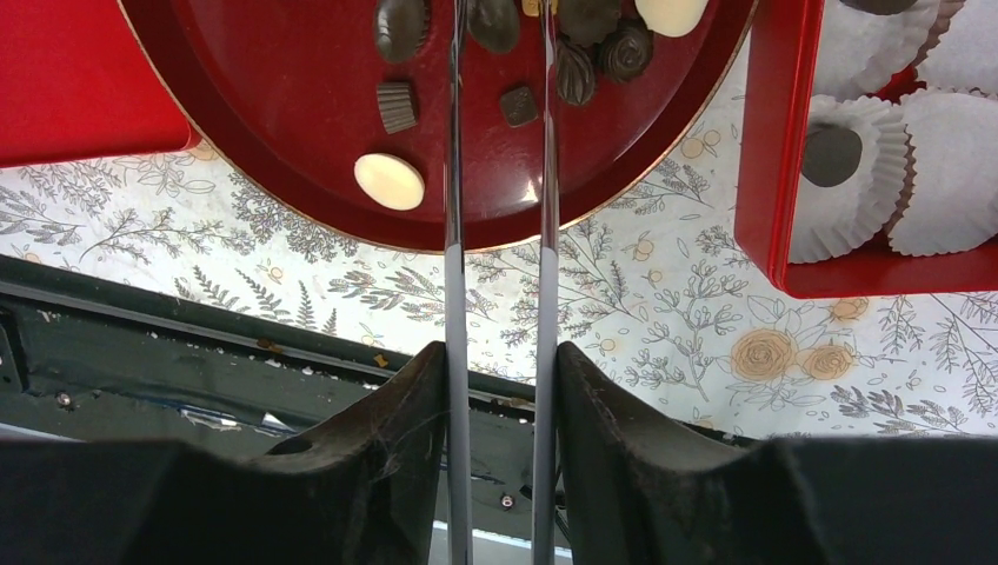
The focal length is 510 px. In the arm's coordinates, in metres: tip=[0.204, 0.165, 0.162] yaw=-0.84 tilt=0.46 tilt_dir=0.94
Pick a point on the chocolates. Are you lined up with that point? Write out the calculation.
Chocolates: at (577, 71)
Spot straight below the gripper: (531, 208)
Gap right in the image ≈ 0.022 m
Gap up in the image ≈ 0.072 m
Image right, in the arm's axes = (cos(yaw), sin(yaw)) = (cos(-0.84), sin(-0.84)) = (0.667, -0.745)
Image up, in the arm's axes = (-sin(yaw), cos(yaw)) = (0.745, 0.667)
Move = gap right × image right + gap up × image up = 0.022 × (0.667, -0.745) + 0.072 × (0.745, 0.667) = (0.068, 0.032) m
New position = tip + move = (0.204, 0.165) + (0.068, 0.032) = (0.272, 0.197) m
Length of the move = √(0.068² + 0.032²) = 0.075 m
Lined up (within 0.02 m)? 0.075 ≥ 0.02, so no
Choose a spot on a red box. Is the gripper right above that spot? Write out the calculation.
Red box: at (771, 141)
Spot straight below the gripper: (531, 208)
Gap right in the image ≈ 0.110 m
Gap up in the image ≈ 0.042 m
Image right, in the arm's axes = (cos(yaw), sin(yaw)) = (cos(-0.84), sin(-0.84)) = (0.667, -0.745)
Image up, in the arm's axes = (-sin(yaw), cos(yaw)) = (0.745, 0.667)
Move = gap right × image right + gap up × image up = 0.110 × (0.667, -0.745) + 0.042 × (0.745, 0.667) = (0.105, -0.054) m
New position = tip + move = (0.204, 0.165) + (0.105, -0.054) = (0.309, 0.111) m
Length of the move = √(0.105² + (-0.054)²) = 0.118 m
Lined up (within 0.02 m)? 0.118 ≥ 0.02, so no
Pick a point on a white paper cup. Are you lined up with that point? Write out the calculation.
White paper cup: at (877, 141)
Spot straight below the gripper: (531, 208)
Gap right in the image ≈ 0.168 m
Gap up in the image ≈ 0.040 m
Image right, in the arm's axes = (cos(yaw), sin(yaw)) = (cos(-0.84), sin(-0.84)) = (0.667, -0.745)
Image up, in the arm's axes = (-sin(yaw), cos(yaw)) = (0.745, 0.667)
Move = gap right × image right + gap up × image up = 0.168 × (0.667, -0.745) + 0.040 × (0.745, 0.667) = (0.142, -0.098) m
New position = tip + move = (0.204, 0.165) + (0.142, -0.098) = (0.346, 0.067) m
Length of the move = √(0.142² + (-0.098)²) = 0.173 m
Lined up (within 0.02 m)? 0.173 ≥ 0.02, so no
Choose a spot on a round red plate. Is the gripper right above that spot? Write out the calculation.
Round red plate: at (272, 94)
Spot straight below the gripper: (531, 208)
Gap right in the image ≈ -0.144 m
Gap up in the image ≈ 0.062 m
Image right, in the arm's axes = (cos(yaw), sin(yaw)) = (cos(-0.84), sin(-0.84)) = (0.667, -0.745)
Image up, in the arm's axes = (-sin(yaw), cos(yaw)) = (0.745, 0.667)
Move = gap right × image right + gap up × image up = -0.144 × (0.667, -0.745) + 0.062 × (0.745, 0.667) = (-0.050, 0.149) m
New position = tip + move = (0.204, 0.165) + (-0.050, 0.149) = (0.154, 0.314) m
Length of the move = √((-0.050)² + 0.149²) = 0.157 m
Lined up (within 0.02 m)? 0.157 ≥ 0.02, so no
